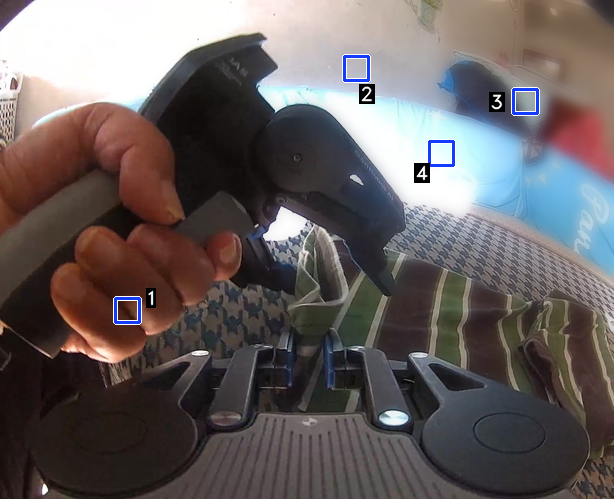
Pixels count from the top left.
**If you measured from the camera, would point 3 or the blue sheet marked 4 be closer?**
The blue sheet marked 4.

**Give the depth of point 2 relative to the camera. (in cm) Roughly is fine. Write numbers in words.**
Ninety-six centimetres.

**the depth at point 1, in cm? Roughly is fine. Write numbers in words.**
Eight centimetres.

